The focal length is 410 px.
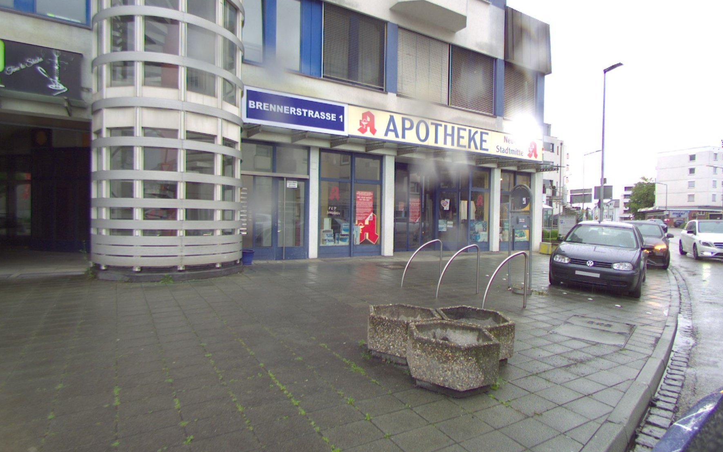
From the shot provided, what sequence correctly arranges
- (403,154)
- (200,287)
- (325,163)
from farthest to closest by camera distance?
1. (325,163)
2. (403,154)
3. (200,287)

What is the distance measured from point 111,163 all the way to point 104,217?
1803 mm

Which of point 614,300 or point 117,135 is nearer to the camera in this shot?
point 614,300

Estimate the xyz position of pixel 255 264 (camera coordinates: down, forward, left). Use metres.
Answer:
(0.91, 9.95, 2.60)

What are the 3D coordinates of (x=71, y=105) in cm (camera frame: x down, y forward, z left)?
(-236, 824, 591)

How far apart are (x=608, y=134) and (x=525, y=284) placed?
14.6m

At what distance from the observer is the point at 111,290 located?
6.51 meters

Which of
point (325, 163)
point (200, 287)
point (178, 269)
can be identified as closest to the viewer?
point (200, 287)

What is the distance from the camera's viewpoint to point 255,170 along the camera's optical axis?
12.0 m

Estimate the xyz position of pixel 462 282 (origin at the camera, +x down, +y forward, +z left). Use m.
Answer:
(1.12, 8.42, -2.09)

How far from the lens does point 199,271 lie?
766 centimetres

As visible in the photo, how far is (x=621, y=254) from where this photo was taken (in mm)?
7924

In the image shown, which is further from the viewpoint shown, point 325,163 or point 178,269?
point 325,163

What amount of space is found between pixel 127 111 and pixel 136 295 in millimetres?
3286

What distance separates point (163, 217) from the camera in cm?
844

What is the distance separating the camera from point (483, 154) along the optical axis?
1403 cm

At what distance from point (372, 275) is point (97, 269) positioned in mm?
5361

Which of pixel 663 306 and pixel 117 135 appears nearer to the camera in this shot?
pixel 663 306

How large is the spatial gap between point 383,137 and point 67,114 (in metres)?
7.68

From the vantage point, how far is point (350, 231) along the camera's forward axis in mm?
12039

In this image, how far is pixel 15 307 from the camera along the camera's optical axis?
5.35 meters

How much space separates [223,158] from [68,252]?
6299 millimetres

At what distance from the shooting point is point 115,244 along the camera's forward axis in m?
7.37
